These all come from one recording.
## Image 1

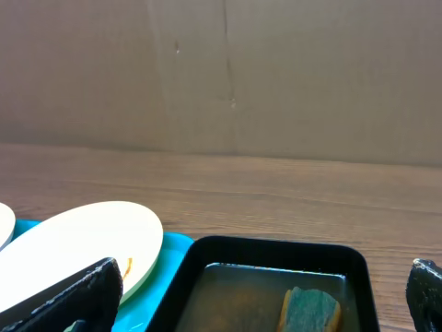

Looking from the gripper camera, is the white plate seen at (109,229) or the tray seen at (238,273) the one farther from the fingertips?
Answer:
The white plate
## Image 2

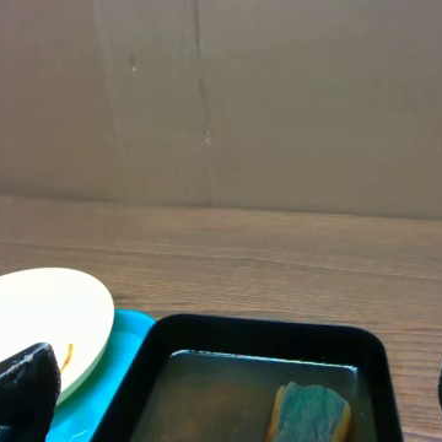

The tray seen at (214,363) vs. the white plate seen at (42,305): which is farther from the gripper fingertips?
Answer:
The white plate
